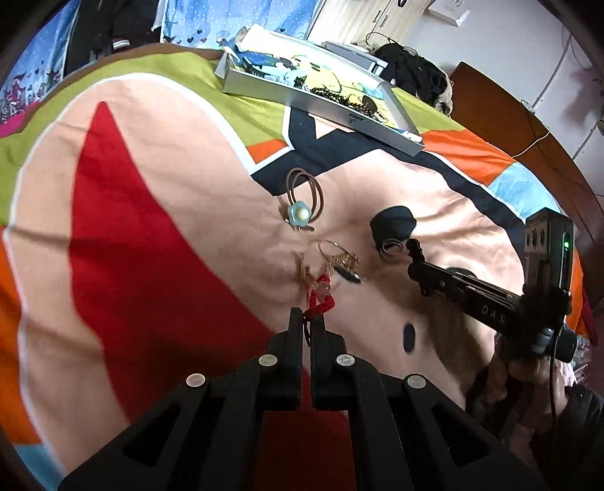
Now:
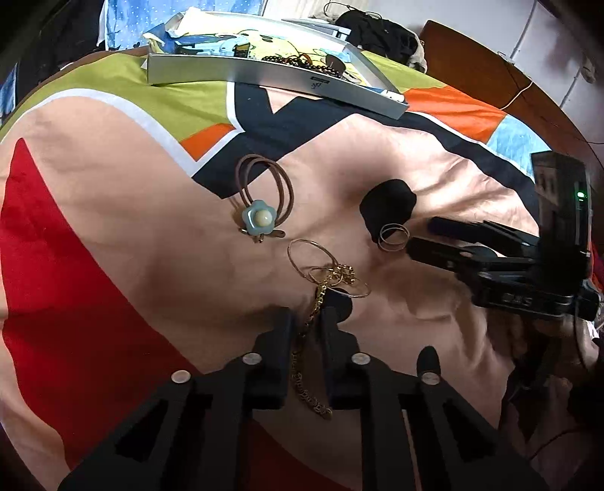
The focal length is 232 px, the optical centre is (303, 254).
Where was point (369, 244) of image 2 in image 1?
[373, 250]
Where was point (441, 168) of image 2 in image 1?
[442, 202]
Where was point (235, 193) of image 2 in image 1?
[283, 193]
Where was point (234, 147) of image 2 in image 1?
[286, 160]
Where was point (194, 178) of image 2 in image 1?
[252, 176]
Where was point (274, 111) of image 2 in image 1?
[317, 137]
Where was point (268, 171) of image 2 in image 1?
[307, 182]
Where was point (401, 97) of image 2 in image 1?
[419, 138]
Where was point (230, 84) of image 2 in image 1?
[287, 108]
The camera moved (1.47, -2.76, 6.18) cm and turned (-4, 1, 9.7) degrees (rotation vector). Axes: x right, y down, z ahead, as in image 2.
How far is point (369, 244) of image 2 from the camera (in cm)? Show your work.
In image 1: (373, 250)
Lens distortion: small
Corrected for the turn = (373, 250) rotated by (4, -1, -9.7) degrees = (366, 222)
Parallax in y = 222 − 244 = -22 px
Pixels from centre = 222 − 254 = -32 px
Depth = (focal length × move down − pixels from centre × move ahead) ÷ parallax = (232 × (-2.76) − (-32) × 6.18) ÷ (-22) = (-640.32 − (-197.76)) ÷ (-22) = -442.56 ÷ (-22) = 20.1 cm
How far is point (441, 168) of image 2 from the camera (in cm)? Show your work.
In image 1: (442, 202)
Lens distortion: too large to triangulate
Estimated depth ≈ 26.4 cm
